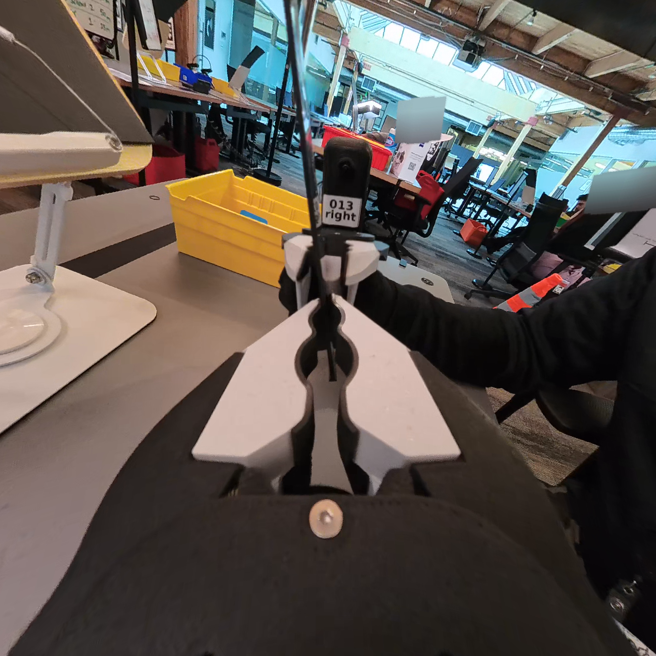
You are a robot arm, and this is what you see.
greater camera distance (point (500, 18), point (205, 143)) ... point (500, 18)
viewer distance to point (275, 213) (cm) ... 58
direct distance point (500, 18)–point (83, 214) (cm) ... 744
depth of point (633, 10) (cm) ... 266
dist point (633, 10) to point (314, 303) (cm) ... 496
